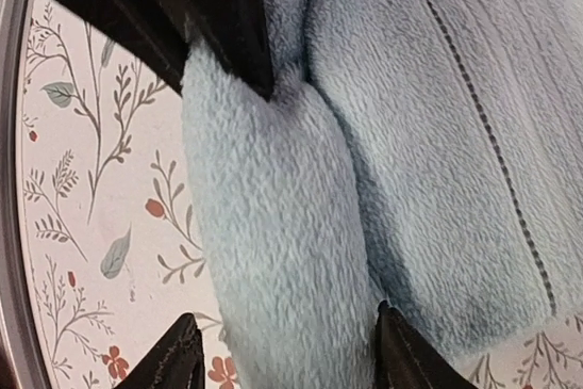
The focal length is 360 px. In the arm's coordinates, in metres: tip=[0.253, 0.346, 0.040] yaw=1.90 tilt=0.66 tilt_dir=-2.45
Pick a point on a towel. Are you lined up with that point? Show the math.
Towel: at (428, 165)
Where the gripper would land if it went straight down: (289, 328)
Offset right in the picture ≈ 0.041 m
Offset up in the picture ≈ 0.046 m
Picture right, in the arm's axes = (cos(yaw), sin(yaw)) = (cos(1.90), sin(1.90)) = (-0.323, 0.946)
Picture up, in the arm's axes = (-sin(yaw), cos(yaw)) = (-0.946, -0.323)
Move = offset right × picture right + offset up × picture up = 0.041 × (-0.323, 0.946) + 0.046 × (-0.946, -0.323) = (-0.057, 0.024) m
Goal = tip + move = (0.253, 0.346) + (-0.057, 0.024) = (0.196, 0.370) m
Distance to move = √((-0.057)² + 0.024²) = 0.062 m
Lined up (within 0.02 m)? 0.062 ≥ 0.02, so no
